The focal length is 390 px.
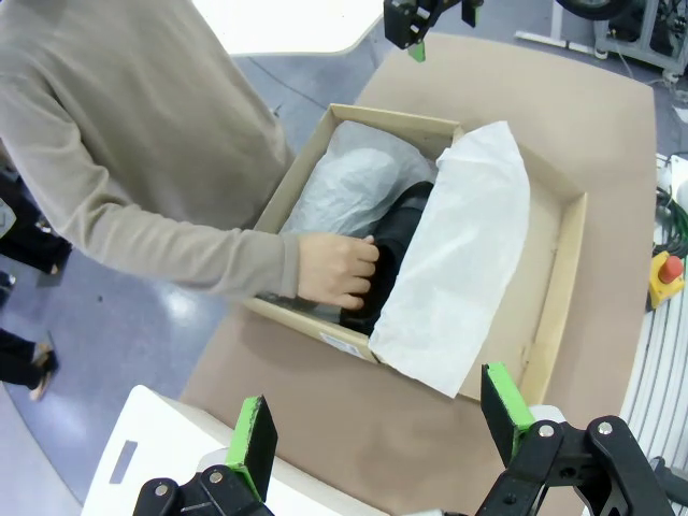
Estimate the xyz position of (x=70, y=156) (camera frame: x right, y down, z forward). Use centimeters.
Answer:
(-35.1, -13.8, 40.0)

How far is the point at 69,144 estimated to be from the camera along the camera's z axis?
1.314 ft

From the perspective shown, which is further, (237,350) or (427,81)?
(427,81)

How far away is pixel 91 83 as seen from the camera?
1.316ft

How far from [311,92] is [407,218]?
1.904 m

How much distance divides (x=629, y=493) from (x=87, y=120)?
0.604 metres

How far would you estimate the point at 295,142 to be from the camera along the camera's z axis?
201.9cm

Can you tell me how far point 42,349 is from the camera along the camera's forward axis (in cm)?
193.0

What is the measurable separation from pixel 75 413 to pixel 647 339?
8.238ft

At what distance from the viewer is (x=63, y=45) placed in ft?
1.160

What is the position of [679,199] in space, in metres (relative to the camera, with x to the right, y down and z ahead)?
(0.688, -0.133, 0.578)

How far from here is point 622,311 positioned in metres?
0.450

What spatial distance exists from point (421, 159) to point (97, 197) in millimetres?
468

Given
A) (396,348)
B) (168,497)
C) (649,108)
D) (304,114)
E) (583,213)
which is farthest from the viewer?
(304,114)

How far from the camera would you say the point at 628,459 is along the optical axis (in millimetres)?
71

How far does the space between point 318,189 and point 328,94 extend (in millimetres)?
1789

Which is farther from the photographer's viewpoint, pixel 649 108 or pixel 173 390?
pixel 173 390

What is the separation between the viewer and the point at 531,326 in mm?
482

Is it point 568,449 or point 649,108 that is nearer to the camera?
point 568,449

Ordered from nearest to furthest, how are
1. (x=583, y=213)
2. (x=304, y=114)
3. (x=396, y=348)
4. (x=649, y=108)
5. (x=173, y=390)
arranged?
(x=396, y=348) < (x=583, y=213) < (x=649, y=108) < (x=173, y=390) < (x=304, y=114)

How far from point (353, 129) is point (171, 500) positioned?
0.578 m

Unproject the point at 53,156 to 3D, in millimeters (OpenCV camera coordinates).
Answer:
(-370, -137, 385)

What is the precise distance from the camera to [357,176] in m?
0.533
